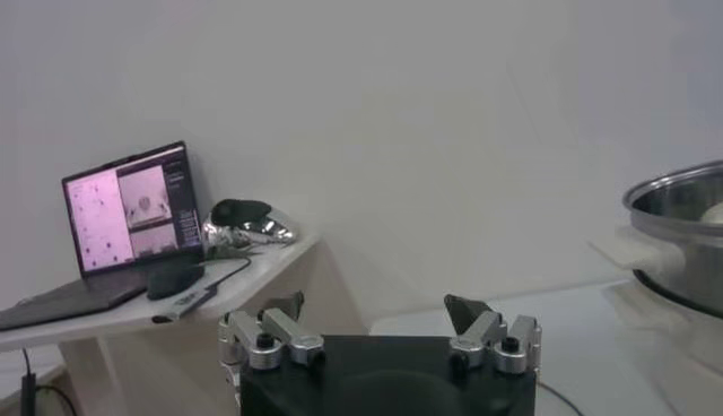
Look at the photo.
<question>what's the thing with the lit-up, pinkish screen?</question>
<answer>it's an open laptop.</answer>
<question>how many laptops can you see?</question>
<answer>just one</answer>
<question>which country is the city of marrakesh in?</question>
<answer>morocco</answer>
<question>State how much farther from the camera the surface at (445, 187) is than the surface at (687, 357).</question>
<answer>About 40.0 centimetres</answer>
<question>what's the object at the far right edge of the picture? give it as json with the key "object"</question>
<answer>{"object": "metal pot"}</answer>
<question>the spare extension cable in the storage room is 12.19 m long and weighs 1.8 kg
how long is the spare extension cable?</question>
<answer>12.19 m</answer>
